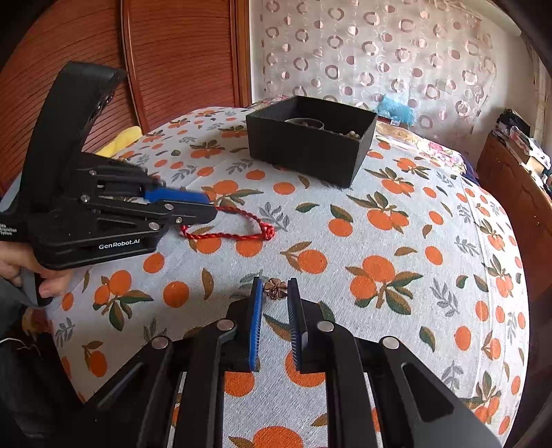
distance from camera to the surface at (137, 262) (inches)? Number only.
6.0
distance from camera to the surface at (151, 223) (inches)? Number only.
4.5
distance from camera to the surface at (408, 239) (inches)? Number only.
6.5
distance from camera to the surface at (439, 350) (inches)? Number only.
3.9
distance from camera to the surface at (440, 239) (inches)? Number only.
6.4
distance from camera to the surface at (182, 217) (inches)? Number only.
5.9
